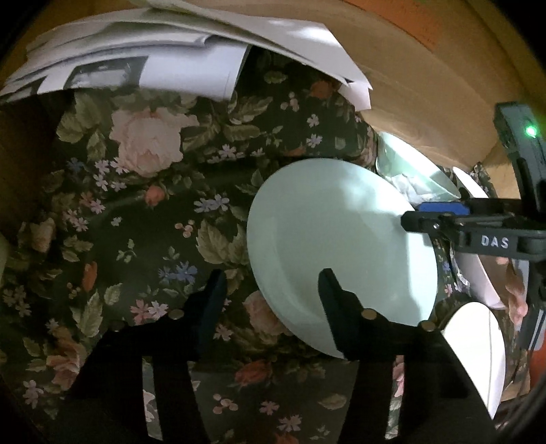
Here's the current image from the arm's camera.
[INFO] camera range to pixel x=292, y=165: 184 mm
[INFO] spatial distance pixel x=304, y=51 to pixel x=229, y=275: 146 mm
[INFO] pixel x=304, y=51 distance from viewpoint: 86 mm
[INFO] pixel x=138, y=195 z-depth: 147 mm
